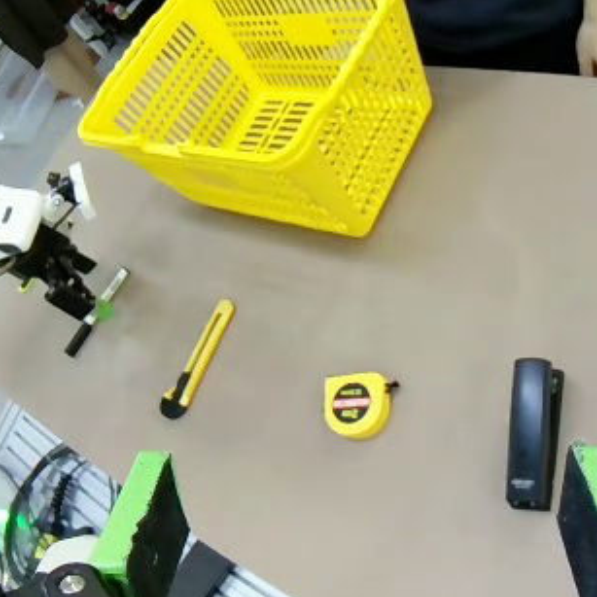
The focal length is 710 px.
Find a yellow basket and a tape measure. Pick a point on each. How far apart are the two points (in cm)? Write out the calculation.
Yellow basket: pixel (271, 94), depth ≈ 93.0 cm
Tape measure: pixel (356, 397), depth ≈ 62.7 cm
Offset across the image ≈ 36.2 cm
Depth offset = 93.0 − 62.7 = 30.3 cm
Straight-line distance = √(offset across the image² + depth offset²) = √(36.2² + 30.3²) = 47.2 cm
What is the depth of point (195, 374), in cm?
74.0
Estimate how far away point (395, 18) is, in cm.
65.4
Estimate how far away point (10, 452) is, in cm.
102.9
